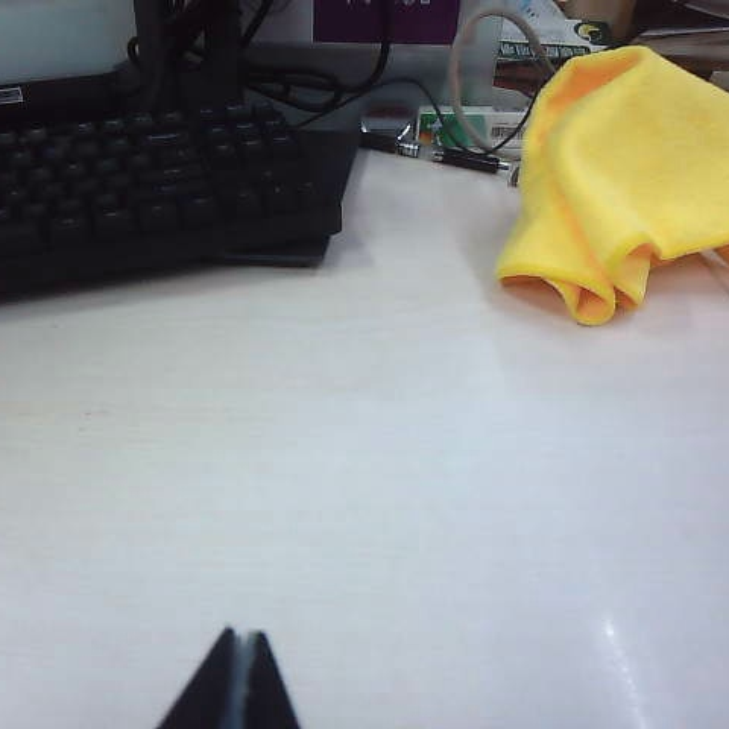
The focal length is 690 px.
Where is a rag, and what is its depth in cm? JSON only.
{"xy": [638, 176], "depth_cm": 37.4}
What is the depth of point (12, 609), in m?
0.23
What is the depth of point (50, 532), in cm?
26.0
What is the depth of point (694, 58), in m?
0.59
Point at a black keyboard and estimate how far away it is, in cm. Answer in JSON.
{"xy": [40, 198], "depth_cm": 39.4}
